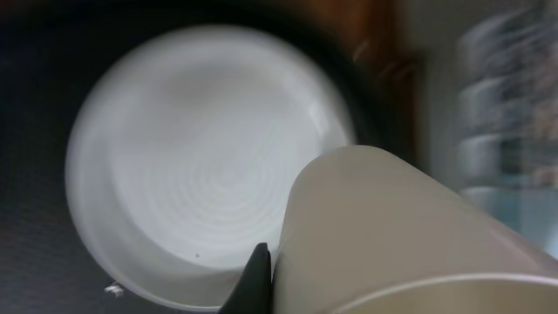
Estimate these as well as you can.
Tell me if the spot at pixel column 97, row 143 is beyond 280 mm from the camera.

No.

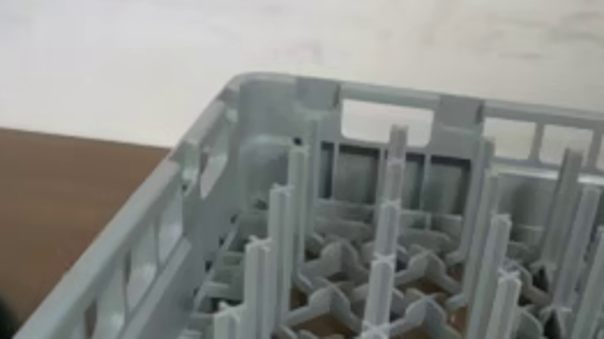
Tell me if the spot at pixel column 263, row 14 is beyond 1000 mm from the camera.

No.

